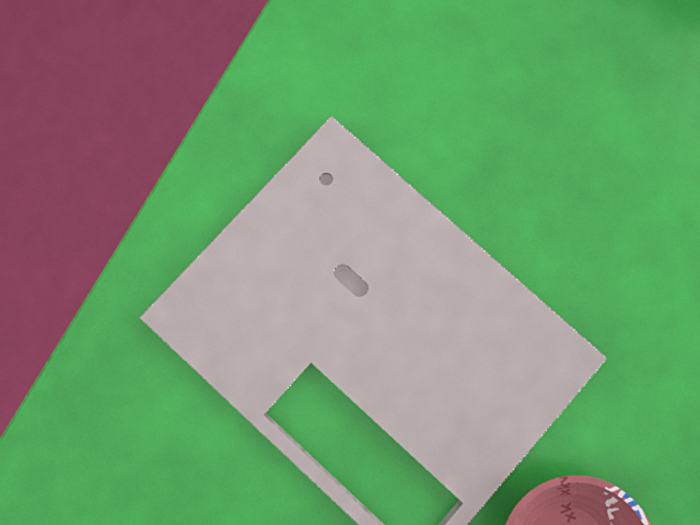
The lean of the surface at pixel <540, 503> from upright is 43°.
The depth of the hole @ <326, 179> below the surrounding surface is 3 mm.
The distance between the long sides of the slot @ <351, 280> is 10 mm.
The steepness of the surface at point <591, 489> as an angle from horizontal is 49°.
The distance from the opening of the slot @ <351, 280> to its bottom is 4 mm.
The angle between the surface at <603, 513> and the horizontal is 45°.
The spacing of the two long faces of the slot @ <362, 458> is 39 mm.
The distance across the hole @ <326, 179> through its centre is 8 mm.
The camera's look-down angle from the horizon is 83°.
